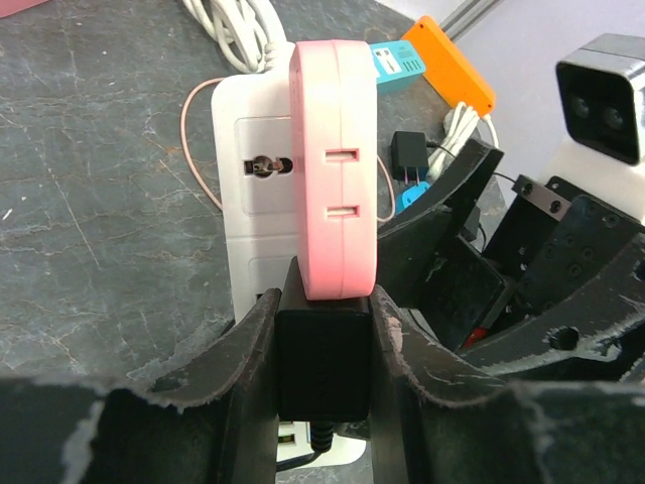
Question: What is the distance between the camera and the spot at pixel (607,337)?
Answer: Approx. 13.1 cm

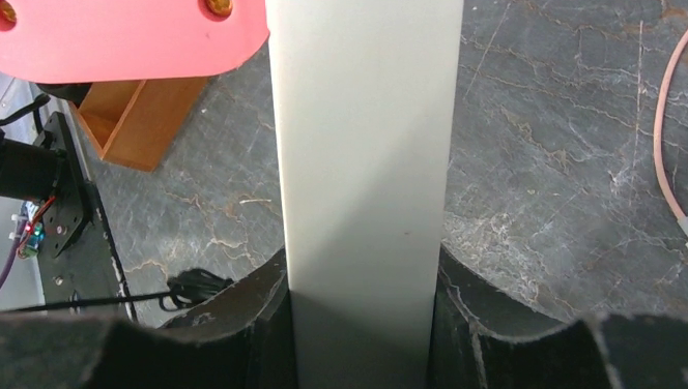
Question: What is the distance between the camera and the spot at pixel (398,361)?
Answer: Approx. 10.2 cm

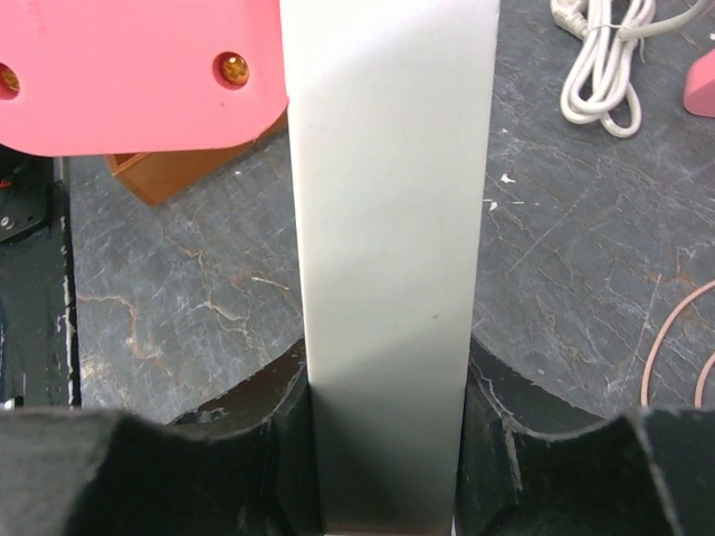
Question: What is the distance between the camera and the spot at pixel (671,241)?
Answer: Approx. 29.1 cm

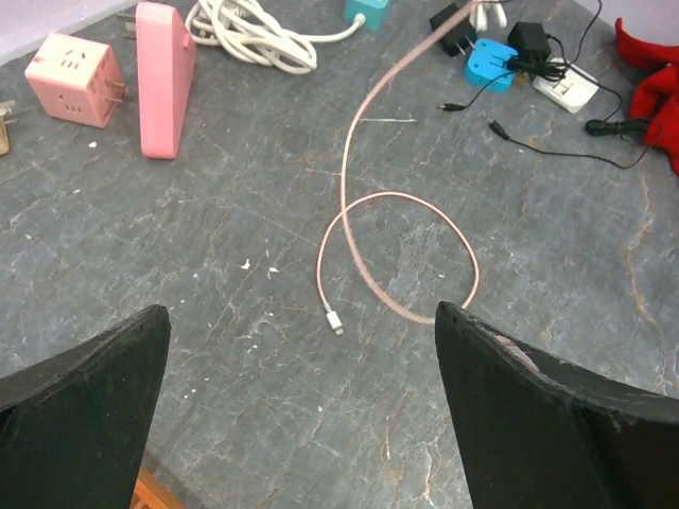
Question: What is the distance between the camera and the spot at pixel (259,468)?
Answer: Approx. 34.8 cm

